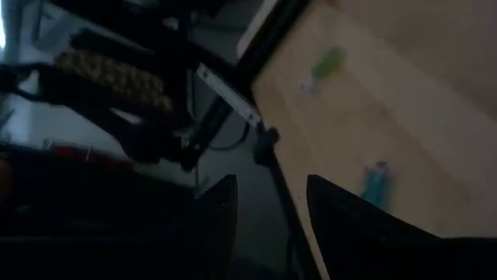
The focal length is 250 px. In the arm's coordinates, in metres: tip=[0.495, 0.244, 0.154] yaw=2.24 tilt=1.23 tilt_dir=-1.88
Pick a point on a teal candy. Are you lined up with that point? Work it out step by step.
Teal candy: at (378, 180)
Where the gripper would land if it went straight down: (446, 226)
Error right in the picture ≈ -0.037 m
Error up in the picture ≈ 0.047 m
Picture right, in the arm's axes = (cos(yaw), sin(yaw)) = (cos(2.24), sin(2.24)) = (-0.620, 0.784)
Picture up, in the arm's axes = (-sin(yaw), cos(yaw)) = (-0.784, -0.620)
Move = error right × picture right + error up × picture up = -0.037 × (-0.620, 0.784) + 0.047 × (-0.784, -0.620) = (-0.014, -0.058) m
Target = tip + move = (0.495, 0.244) + (-0.014, -0.058) = (0.481, 0.186) m
Length of the move = √((-0.014)² + (-0.058)²) = 0.060 m
Lined up (within 0.02 m)? 0.060 ≥ 0.02, so no
